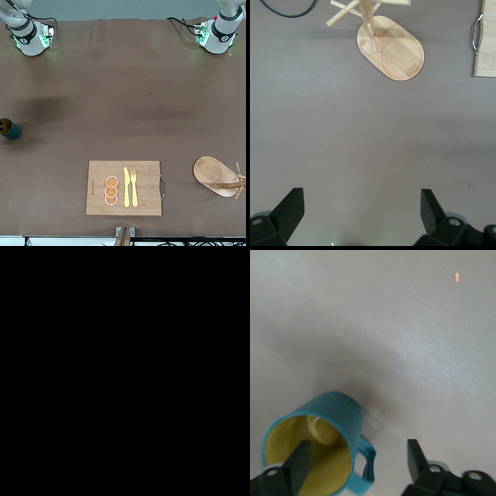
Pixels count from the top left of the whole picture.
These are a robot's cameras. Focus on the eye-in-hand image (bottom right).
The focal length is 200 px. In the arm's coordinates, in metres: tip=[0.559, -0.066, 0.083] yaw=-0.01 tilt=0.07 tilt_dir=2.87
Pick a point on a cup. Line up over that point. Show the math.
Cup: pixel (335, 410)
Spot straight below the gripper: (367, 414)
Offset right in the image ≈ -0.025 m
Offset up in the image ≈ 0.024 m
Image right, in the arm's axes = (cos(yaw), sin(yaw)) = (cos(-0.01), sin(-0.01)) = (1.000, -0.010)
Image up, in the arm's axes = (-sin(yaw), cos(yaw)) = (0.010, 1.000)
Move = offset right × image right + offset up × image up = -0.025 × (1.000, -0.010) + 0.024 × (0.010, 1.000) = (-0.025, 0.024) m
Target = tip + move = (0.559, -0.066) + (-0.025, 0.024) = (0.534, -0.042) m
Length of the move = √((-0.025)² + 0.024²) = 0.035 m
Lined up to begin with (within 0.02 m)? 0.035 ≥ 0.02, so no
